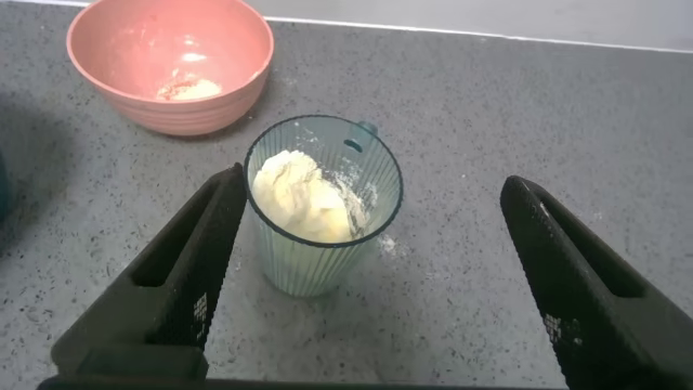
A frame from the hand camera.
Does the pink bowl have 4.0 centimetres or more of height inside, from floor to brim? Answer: yes
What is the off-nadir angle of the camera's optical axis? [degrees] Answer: 35°
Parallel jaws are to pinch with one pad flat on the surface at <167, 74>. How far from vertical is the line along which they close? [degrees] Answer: 28°
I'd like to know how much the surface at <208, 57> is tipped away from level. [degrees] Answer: 49°
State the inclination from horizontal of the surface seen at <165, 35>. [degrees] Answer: 55°
